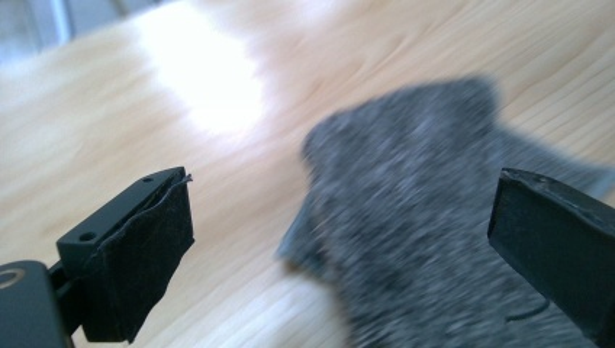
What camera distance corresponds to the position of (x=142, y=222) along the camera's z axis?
0.072 meters

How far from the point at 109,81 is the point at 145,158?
116mm

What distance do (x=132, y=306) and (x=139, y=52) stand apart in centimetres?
31.0

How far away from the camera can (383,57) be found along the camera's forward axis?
10.40 inches

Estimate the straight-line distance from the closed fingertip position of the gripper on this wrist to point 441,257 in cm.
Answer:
7.7

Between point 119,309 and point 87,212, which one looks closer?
point 119,309

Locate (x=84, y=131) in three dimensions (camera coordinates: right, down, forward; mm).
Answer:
(-177, -34, 248)

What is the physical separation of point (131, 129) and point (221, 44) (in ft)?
0.399

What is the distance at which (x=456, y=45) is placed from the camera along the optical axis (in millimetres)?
264

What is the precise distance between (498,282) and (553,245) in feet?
0.245

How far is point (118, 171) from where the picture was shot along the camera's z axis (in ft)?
0.717

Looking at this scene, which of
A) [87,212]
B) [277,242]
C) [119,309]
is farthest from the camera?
[87,212]

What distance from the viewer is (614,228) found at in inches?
2.40

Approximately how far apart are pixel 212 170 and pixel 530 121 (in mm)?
214

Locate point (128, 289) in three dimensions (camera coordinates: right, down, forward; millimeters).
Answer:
(-38, 25, 67)

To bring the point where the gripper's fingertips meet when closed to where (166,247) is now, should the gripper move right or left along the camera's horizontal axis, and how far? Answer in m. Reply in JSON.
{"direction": "left", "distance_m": 0.047}

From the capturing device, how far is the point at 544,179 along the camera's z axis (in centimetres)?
8.3

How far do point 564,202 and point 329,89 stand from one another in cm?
19.5

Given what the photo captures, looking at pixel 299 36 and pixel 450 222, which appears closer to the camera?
pixel 450 222

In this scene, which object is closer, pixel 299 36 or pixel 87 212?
pixel 87 212

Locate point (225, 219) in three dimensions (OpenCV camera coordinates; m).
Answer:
(-0.049, 0.027, 0.187)

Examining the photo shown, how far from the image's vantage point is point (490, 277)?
0.450ft

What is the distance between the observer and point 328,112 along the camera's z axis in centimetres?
23.2

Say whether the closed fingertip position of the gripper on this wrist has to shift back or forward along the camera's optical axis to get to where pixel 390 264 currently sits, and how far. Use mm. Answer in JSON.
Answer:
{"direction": "forward", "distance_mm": 37}

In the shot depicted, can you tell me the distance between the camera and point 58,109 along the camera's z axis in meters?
0.268

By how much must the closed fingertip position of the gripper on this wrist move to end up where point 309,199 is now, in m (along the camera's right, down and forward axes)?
(-0.009, 0.013, 0.071)

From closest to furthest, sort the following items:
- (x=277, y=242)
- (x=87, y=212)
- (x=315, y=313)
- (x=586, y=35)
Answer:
(x=315, y=313) < (x=277, y=242) < (x=87, y=212) < (x=586, y=35)
